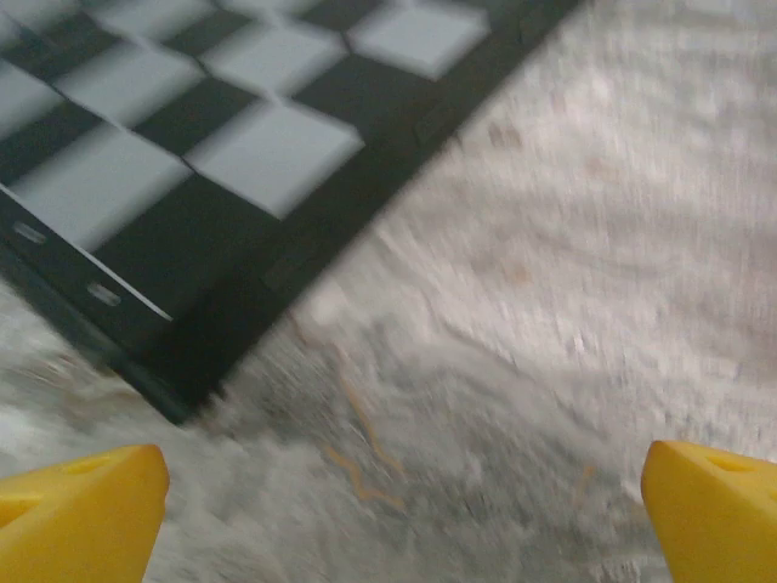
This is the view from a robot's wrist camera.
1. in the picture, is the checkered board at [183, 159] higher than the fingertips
Yes
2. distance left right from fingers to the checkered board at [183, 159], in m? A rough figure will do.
Left: 0.07m
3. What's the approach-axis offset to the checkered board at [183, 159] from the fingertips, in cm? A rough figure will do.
9cm
